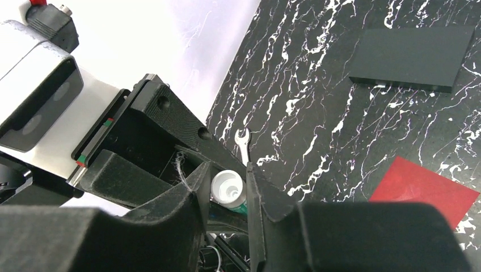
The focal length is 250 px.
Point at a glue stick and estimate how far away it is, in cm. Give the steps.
Location: (227, 185)
Opposite edges: (227, 170), (229, 208)
Size in the image = √((229 - 227)² + (208 - 170)²) = 38 px
Real size ≈ 2.3 cm
Depth = focal length · real size / size in the image = 250 · 2.3 / 38 = 15.1 cm
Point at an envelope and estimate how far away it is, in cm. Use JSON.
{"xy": [411, 184], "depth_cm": 38.2}
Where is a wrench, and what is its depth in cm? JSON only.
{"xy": [241, 140], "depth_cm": 62.7}
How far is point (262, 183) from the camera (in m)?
0.10
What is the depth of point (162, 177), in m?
0.17
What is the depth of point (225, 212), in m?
0.16
